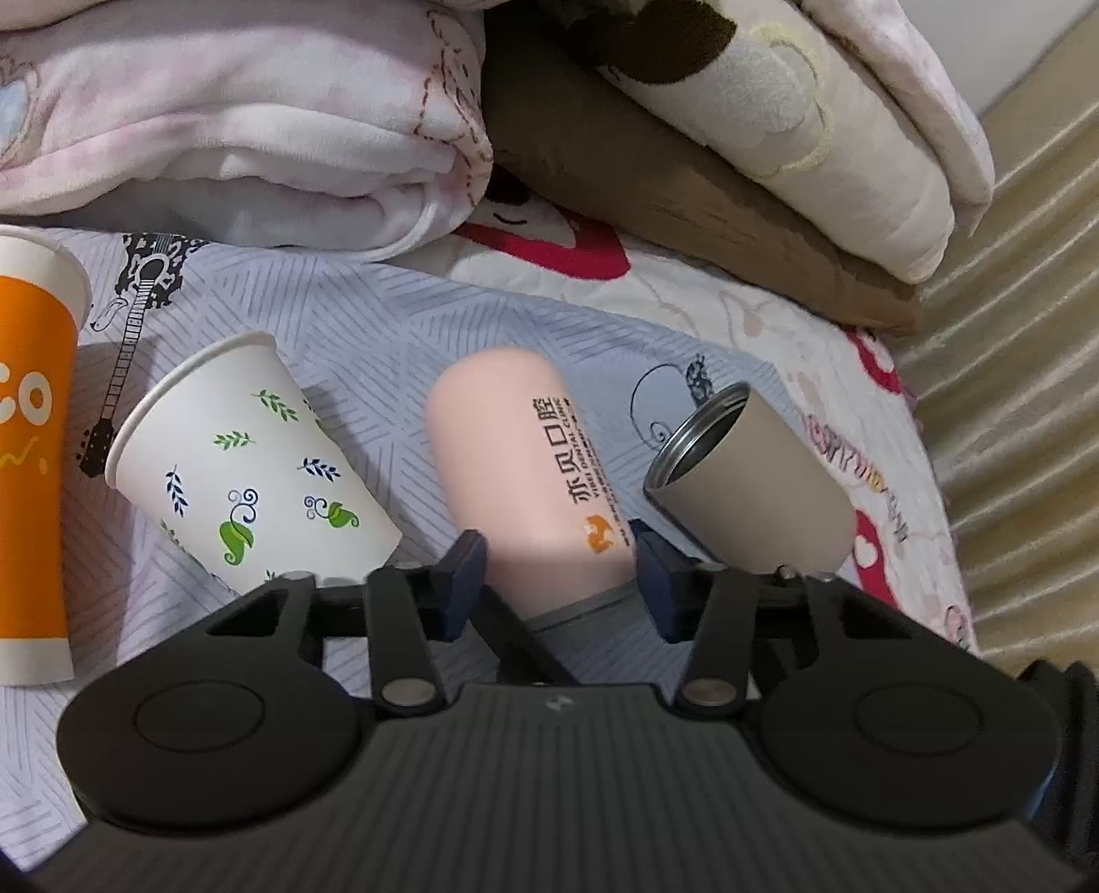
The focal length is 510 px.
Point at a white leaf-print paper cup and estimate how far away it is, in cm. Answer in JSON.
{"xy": [248, 468], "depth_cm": 11.5}
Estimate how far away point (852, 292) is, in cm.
51.0
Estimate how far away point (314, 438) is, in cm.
13.6
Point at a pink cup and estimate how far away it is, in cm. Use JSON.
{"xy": [523, 454], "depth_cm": 16.8}
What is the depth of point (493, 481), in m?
0.167
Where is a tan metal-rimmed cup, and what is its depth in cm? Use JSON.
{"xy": [749, 488], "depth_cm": 21.8}
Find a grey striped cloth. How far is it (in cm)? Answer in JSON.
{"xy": [385, 330], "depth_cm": 22.6}
